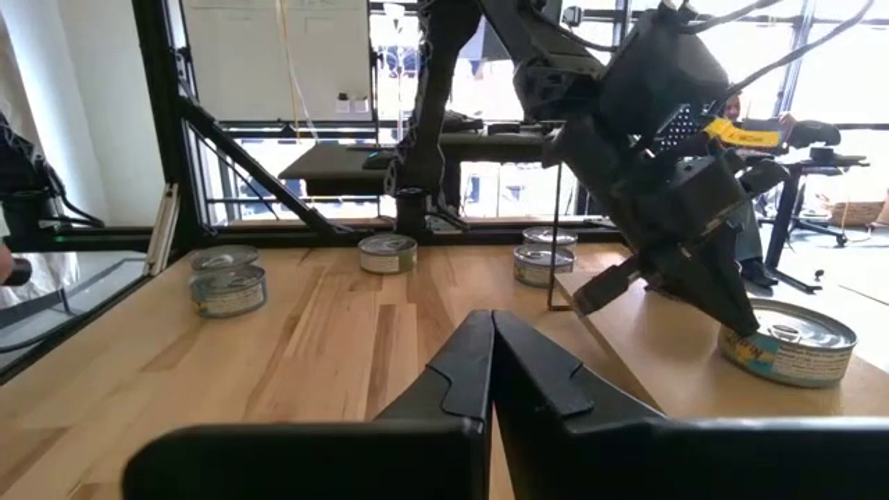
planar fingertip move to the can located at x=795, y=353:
right: 23.7 cm and down: 12.8 cm
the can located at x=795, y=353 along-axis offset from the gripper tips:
18.3 cm
